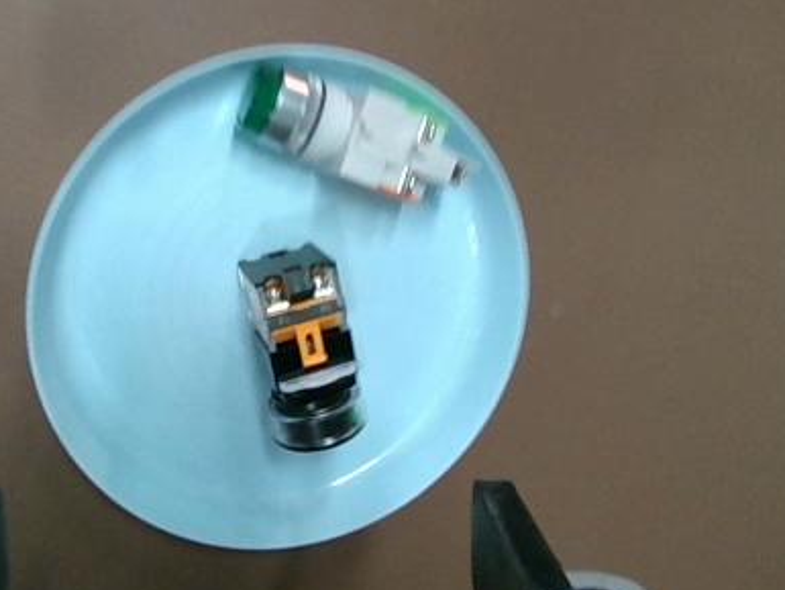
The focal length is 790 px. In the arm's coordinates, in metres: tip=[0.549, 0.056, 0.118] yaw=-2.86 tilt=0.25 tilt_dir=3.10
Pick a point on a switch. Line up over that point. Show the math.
Switch: at (304, 352)
Where the gripper would land: (181, 317)
Gap right in the image ≈ 0.039 m
Gap up in the image ≈ -0.006 m
Image right, in the arm's axes = (cos(yaw), sin(yaw)) = (cos(-2.86), sin(-2.86)) = (-0.961, -0.278)
Image up, in the arm's axes = (-sin(yaw), cos(yaw)) = (0.278, -0.961)
Move = gap right × image right + gap up × image up = 0.039 × (-0.961, -0.278) + (-0.006) × (0.278, -0.961) = (-0.039, -0.005) m
Target = tip + move = (0.549, 0.056) + (-0.039, -0.005) = (0.510, 0.051) m
Length of the move = √((-0.039)² + (-0.005)²) = 0.039 m
Lined up already (within 0.02 m)? 0.039 ≥ 0.02, so no
